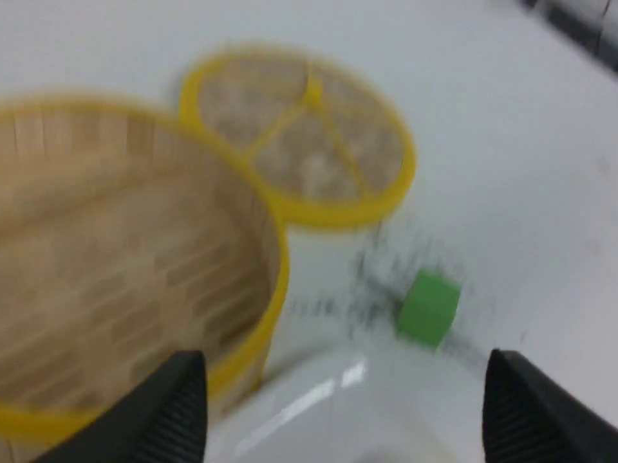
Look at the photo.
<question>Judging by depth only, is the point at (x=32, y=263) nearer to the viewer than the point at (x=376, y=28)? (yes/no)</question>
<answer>Yes</answer>
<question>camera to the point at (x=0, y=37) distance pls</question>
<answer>52.1 centimeters</answer>
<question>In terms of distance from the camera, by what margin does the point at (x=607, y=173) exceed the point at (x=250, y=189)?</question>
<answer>22.6 centimeters</answer>
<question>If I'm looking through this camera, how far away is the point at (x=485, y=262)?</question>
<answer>49.3 centimeters</answer>
